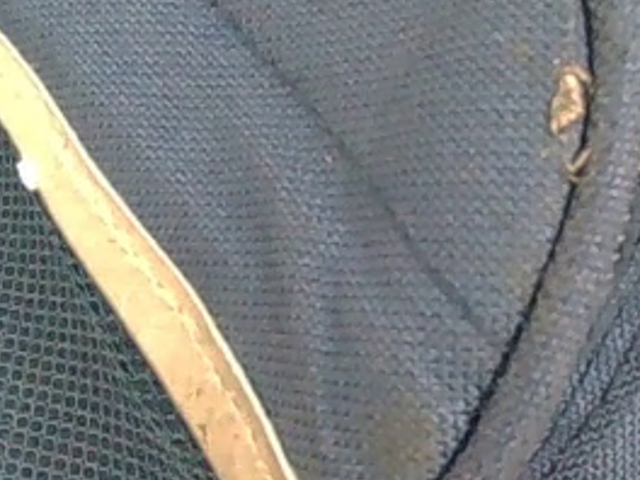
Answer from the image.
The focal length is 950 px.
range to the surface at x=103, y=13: 11 centimeters
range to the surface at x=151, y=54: 11 centimeters
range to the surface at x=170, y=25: 11 centimeters
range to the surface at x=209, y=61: 11 centimeters
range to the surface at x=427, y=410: 8 centimeters
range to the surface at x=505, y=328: 8 centimeters
